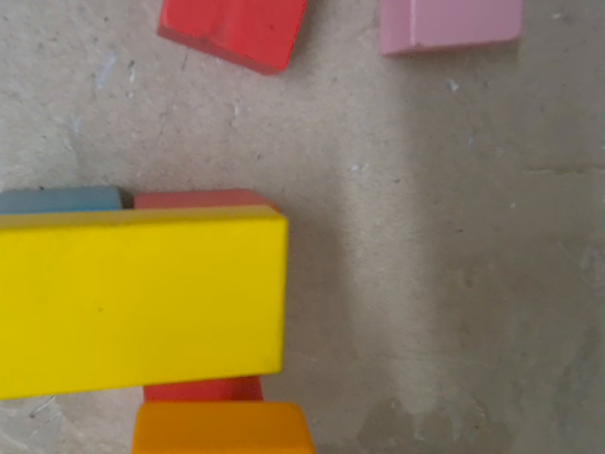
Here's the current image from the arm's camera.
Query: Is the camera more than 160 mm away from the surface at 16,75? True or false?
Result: false
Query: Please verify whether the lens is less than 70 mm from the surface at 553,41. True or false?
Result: false
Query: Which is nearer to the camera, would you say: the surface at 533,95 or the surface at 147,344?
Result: surface at 147,344
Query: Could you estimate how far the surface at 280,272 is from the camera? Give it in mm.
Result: 90
